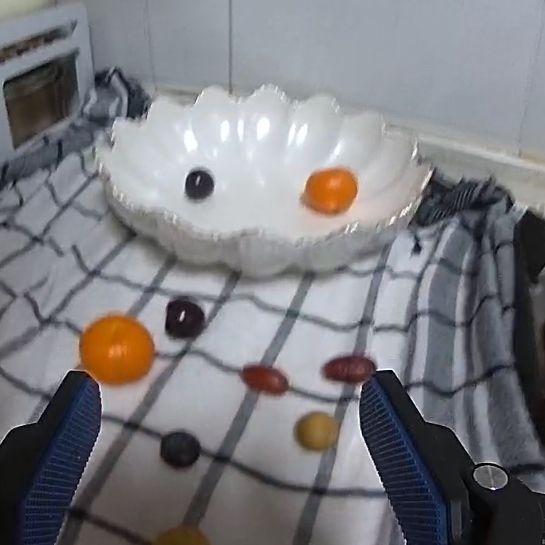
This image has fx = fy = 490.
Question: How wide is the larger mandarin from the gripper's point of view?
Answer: About 0.046 m

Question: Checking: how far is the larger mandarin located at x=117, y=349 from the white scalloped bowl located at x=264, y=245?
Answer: About 0.109 m

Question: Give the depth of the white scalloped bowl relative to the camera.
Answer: About 0.304 m

